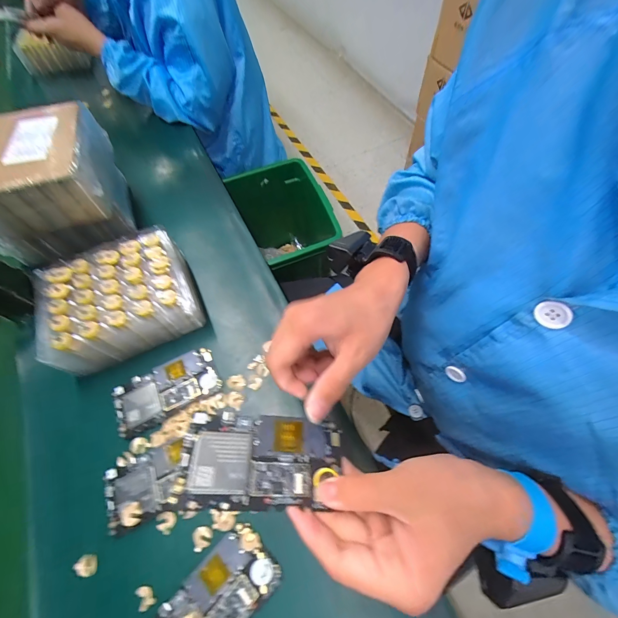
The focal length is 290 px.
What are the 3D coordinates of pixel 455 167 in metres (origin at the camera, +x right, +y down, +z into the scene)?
(0.135, -0.130, 0.270)

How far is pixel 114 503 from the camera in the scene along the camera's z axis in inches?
12.36

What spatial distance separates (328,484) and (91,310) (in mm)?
336

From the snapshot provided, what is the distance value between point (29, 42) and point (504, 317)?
42.29 inches

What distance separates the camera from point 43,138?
1.223 ft

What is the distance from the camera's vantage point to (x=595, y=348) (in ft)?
0.585

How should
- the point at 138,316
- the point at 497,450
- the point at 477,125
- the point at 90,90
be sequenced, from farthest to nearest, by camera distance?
1. the point at 90,90
2. the point at 138,316
3. the point at 497,450
4. the point at 477,125

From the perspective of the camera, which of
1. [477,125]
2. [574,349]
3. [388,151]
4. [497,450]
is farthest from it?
[388,151]

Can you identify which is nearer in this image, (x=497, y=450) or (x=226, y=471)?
(x=226, y=471)

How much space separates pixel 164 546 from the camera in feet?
0.990

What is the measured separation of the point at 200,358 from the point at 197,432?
0.561 ft

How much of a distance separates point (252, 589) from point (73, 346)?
1.046 ft

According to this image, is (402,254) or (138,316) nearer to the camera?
(402,254)

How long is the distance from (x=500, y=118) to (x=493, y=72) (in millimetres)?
33

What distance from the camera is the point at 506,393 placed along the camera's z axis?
244 millimetres

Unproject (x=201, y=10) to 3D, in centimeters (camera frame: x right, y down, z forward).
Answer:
(-22.9, -63.6, 62.4)

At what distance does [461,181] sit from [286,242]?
790 millimetres

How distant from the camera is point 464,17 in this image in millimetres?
893

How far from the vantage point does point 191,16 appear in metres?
0.569

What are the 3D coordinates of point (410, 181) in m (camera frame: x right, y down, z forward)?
(0.130, -0.164, 0.376)

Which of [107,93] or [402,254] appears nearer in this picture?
[402,254]

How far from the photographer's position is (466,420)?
1.036 ft

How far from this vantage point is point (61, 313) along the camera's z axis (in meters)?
0.356
